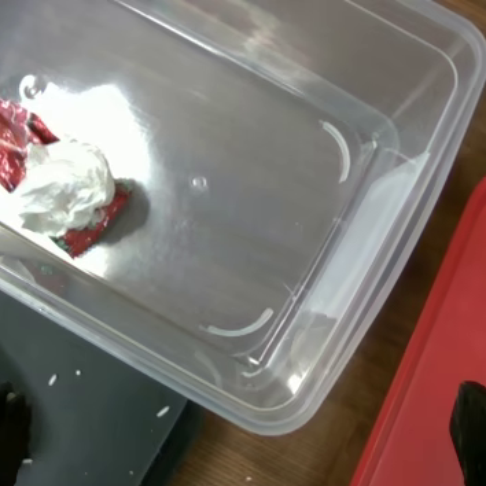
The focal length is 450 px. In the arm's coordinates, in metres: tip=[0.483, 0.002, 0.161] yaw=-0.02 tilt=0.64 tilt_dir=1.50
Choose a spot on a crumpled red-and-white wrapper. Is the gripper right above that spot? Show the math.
Crumpled red-and-white wrapper: at (35, 173)
Where the gripper would land: (226, 358)
Offset right in the image ~ -0.098 m
Offset up in the image ~ 0.092 m
Image right, in the arm's axes = (cos(yaw), sin(yaw)) = (cos(-0.02), sin(-0.02)) = (1.000, -0.020)
Image up, in the arm's axes = (-sin(yaw), cos(yaw)) = (0.020, 1.000)
Move = offset right * image right + offset up * image up = -0.098 * (1.000, -0.020) + 0.092 * (0.020, 1.000) = (-0.096, 0.094) m
Goal = tip + move = (0.483, 0.002) + (-0.096, 0.094) = (0.387, 0.096) m
Distance to move = sqrt((-0.096)**2 + 0.094**2) = 0.134 m
Lined up (within 0.02 m)? 0.134 >= 0.02, so no
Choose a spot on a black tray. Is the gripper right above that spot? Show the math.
Black tray: at (109, 404)
Where the gripper would land: (226, 358)
Offset right in the image ~ -0.066 m
Offset up in the image ~ -0.026 m
Image right, in the arm's axes = (cos(yaw), sin(yaw)) = (cos(-0.02), sin(-0.02)) = (1.000, -0.020)
Image up, in the arm's axes = (-sin(yaw), cos(yaw)) = (0.020, 1.000)
Move = offset right * image right + offset up * image up = -0.066 * (1.000, -0.020) + (-0.026) * (0.020, 1.000) = (-0.067, -0.025) m
Goal = tip + move = (0.483, 0.002) + (-0.067, -0.025) = (0.416, -0.023) m
Distance to move = sqrt((-0.067)**2 + (-0.025)**2) = 0.072 m
Lined up (within 0.02 m)? 0.072 >= 0.02, so no
